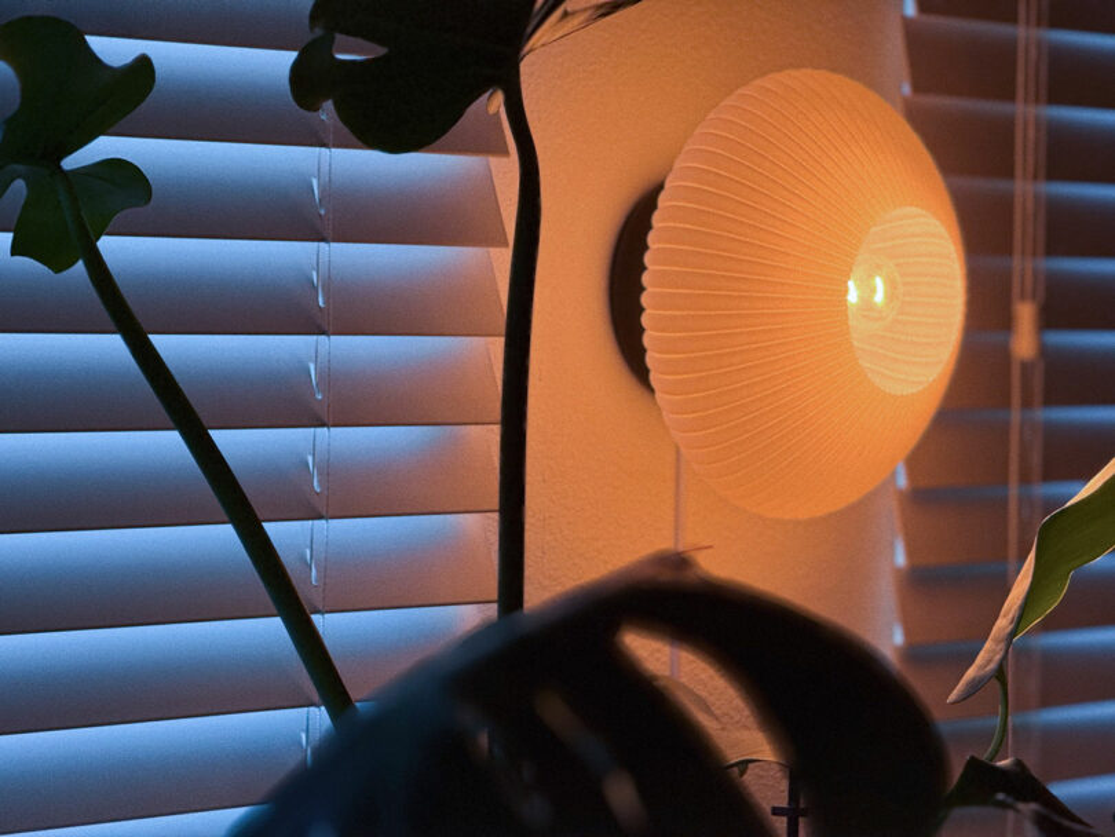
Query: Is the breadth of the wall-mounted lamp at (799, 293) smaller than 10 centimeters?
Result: nope
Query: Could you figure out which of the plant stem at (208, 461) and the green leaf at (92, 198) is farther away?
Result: the green leaf
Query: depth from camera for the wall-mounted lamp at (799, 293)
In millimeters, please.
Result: 1201 millimeters
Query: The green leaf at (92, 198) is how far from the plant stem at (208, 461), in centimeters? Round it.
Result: 23 centimeters
